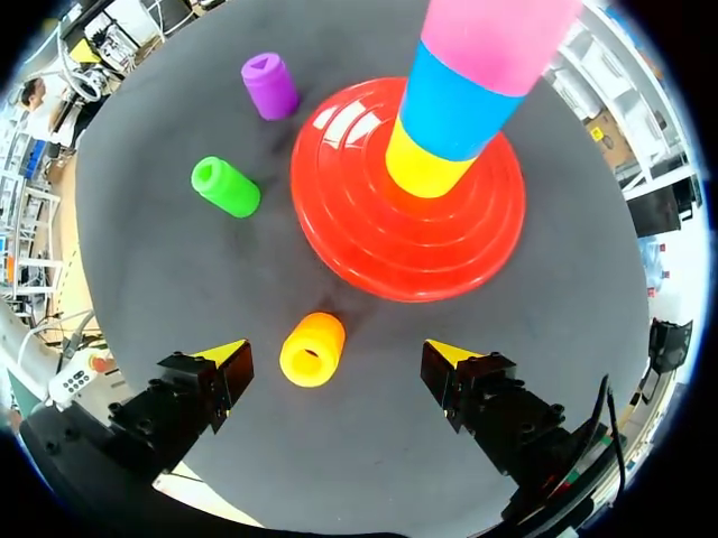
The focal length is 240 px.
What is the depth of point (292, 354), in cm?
9.9
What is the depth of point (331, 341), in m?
0.110
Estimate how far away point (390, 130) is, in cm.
13.4
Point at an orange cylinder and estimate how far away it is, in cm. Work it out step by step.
Location: (312, 351)
Edges: (285, 340), (340, 358)
Apparent size = sqrt((340 - 285)^2 + (358 - 340)^2) = 58 px
Physical size: about 2.6 cm
Depth = focal length * physical size / apparent size = 240 * 2.6 / 58 = 10.8 cm
